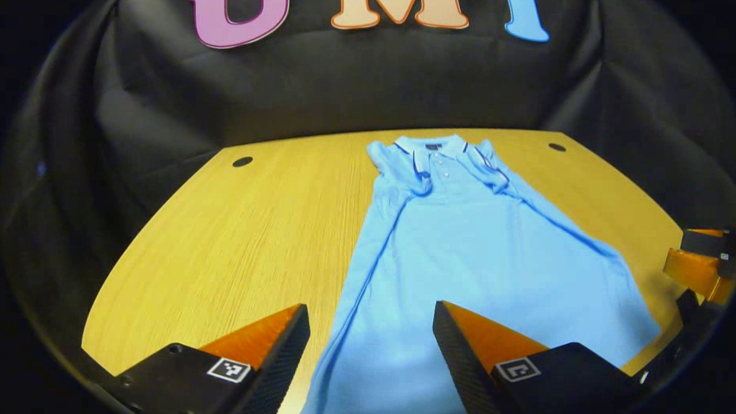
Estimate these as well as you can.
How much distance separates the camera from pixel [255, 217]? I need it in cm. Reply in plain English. The camera sees pixel [255, 217] at a depth of 37.5 centimeters.
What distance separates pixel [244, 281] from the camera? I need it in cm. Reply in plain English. Looking through the camera, pixel [244, 281] is about 27.0 centimeters away.
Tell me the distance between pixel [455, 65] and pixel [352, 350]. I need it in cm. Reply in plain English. The estimated distance from pixel [352, 350] to pixel [455, 65] is 67.8 centimeters.
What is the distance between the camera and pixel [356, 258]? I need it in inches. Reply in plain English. Pixel [356, 258] is at a depth of 11.1 inches.
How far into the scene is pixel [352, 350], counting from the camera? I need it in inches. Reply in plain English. Looking through the camera, pixel [352, 350] is about 7.7 inches away.
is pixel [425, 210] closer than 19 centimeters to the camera no
